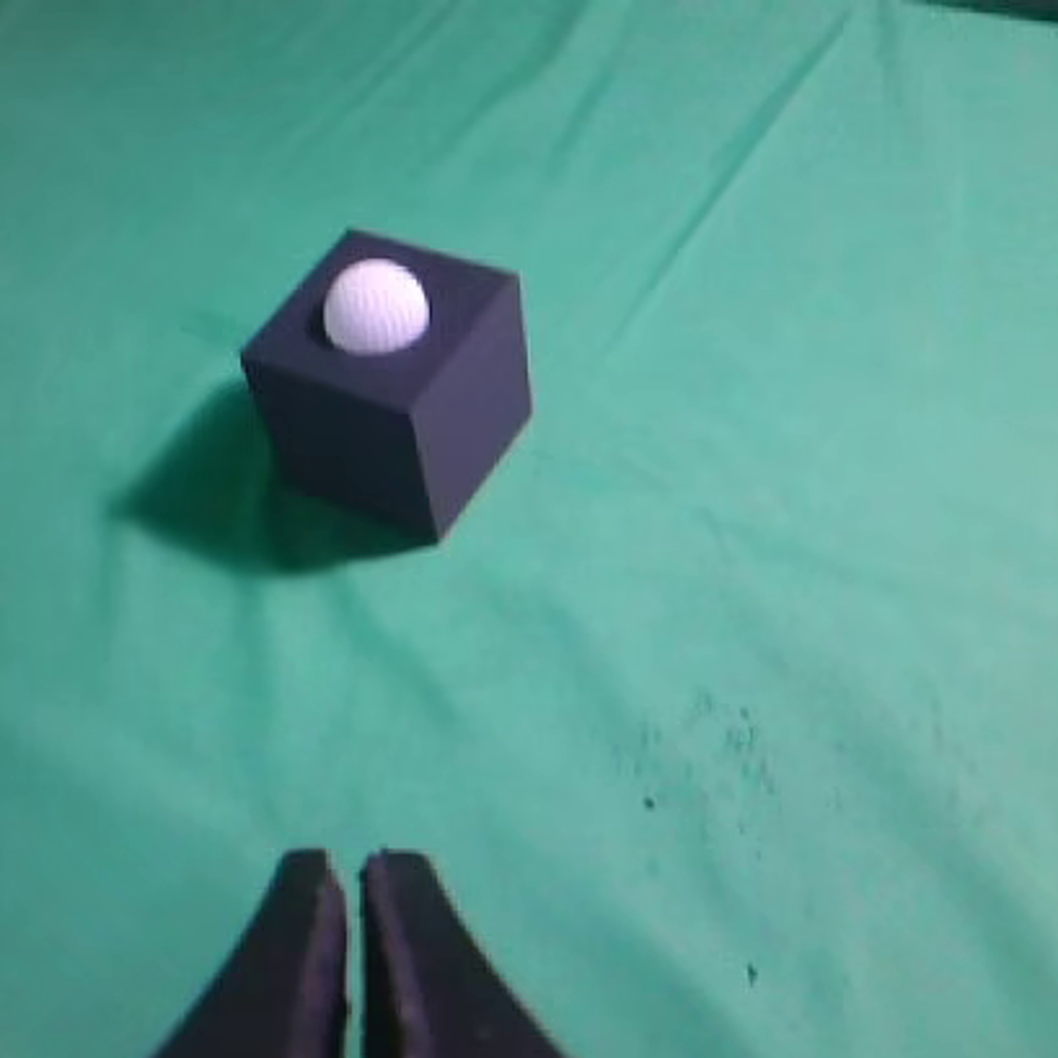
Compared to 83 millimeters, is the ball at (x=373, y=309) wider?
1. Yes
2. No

2.

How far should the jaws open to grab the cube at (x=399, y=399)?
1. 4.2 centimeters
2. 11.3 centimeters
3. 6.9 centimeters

2.

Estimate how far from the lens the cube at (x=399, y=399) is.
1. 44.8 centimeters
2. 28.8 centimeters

1.

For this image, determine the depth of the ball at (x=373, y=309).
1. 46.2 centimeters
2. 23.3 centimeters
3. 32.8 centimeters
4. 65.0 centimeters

1.

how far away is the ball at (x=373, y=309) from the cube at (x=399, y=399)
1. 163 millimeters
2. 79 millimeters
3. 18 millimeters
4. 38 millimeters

4.

